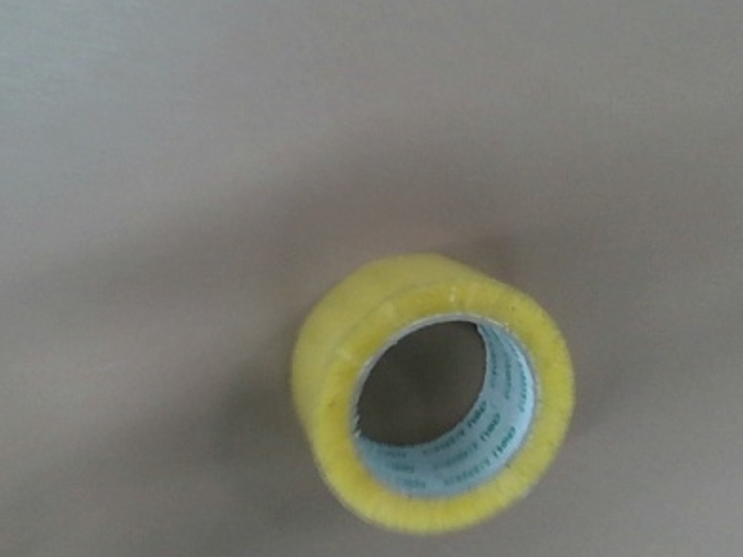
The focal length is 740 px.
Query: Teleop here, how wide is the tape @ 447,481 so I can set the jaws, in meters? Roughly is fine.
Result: roughly 0.11 m
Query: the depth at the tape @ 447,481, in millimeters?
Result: roughly 318 mm
